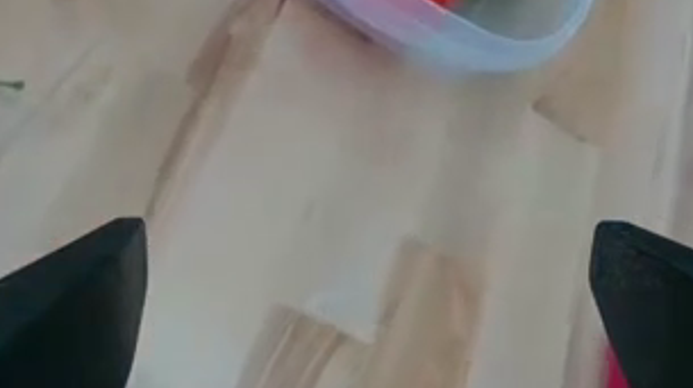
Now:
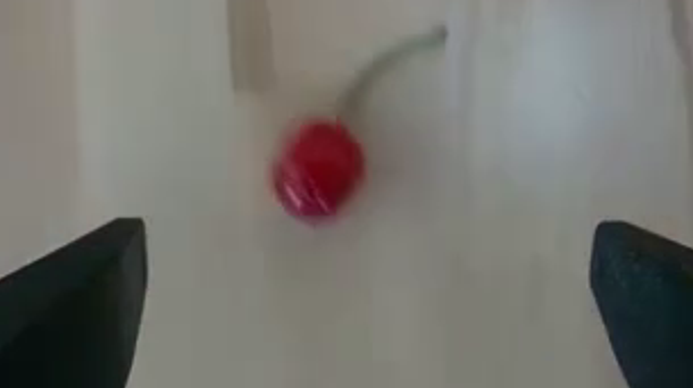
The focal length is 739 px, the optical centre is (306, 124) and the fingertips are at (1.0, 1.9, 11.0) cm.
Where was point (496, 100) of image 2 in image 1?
[30, 147]
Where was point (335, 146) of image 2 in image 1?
out of view
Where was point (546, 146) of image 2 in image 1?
[43, 189]
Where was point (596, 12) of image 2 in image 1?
[123, 133]
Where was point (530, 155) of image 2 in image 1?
[30, 189]
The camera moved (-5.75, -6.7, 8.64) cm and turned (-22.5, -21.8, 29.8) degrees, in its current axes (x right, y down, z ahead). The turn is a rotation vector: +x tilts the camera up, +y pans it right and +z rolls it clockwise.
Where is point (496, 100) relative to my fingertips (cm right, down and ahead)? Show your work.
In image 1: (30, 147)
Lens distortion: small
With the camera's turn undone = (30, 147) rotated by (22.5, 21.8, -29.8) degrees = (281, -74)
Parallax in x = 281 − 496 = -215 px
Pixels from centre = 281 − 306 = -25 px
Depth = (focal length × move right − pixels from centre × move ahead) / parallax = (739 × (-5.75) − (-25) × 8.64) / (-215) = (-4249.25 − (-216)) / (-215) = -4033.25 / (-215) = 18.8 cm
Right of the camera = (x − centre x) × depth / focal length = (496 − 306) × 18.8 / 739 = 4.8 cm
Down from the camera = (y − centre y) × depth / focal length = (100 − 124) × 18.8 / 739 = -0.6 cm
From the fingertips = (right, down, depth) − fingertips = (4.8, -0.6, 18.8) − (1.0, 1.9, 11.0) = (3.8, -2.5, 7.8) cm
Between the fingers? no
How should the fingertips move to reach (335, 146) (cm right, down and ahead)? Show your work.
In image 1: out of view, so can't triangulate
Estimated depth ≈ 18.0 cm
Right of the camera = (x − centre x) × depth / focal length = (335 − 306) × 18.0 / 739 = 0.7 cm
Down from the camera = (y − centre y) × depth / focal length = (146 − 124) × 18.0 / 739 = 0.5 cm
From the fingertips = (right, down, depth) − fingertips = (0.7, 0.5, 18.0) − (1.0, 1.9, 11.0) = (-0.3, -1.4, 7.0) cm
Between the fingers? no
